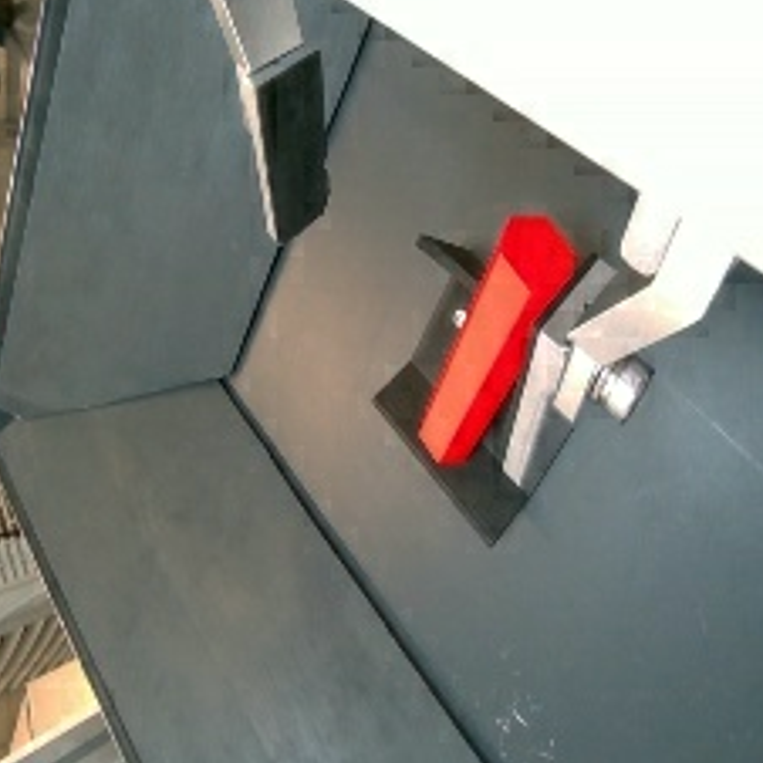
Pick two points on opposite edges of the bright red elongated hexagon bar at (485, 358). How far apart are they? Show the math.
Actual size ≈ 15.0 cm
Opposite edges: (435, 460), (553, 224)
Size in pixels = sqrt((553 - 435)^2 + (460 - 224)^2) = 264 px
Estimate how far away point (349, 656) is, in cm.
43.7
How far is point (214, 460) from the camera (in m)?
0.507
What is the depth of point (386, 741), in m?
0.412
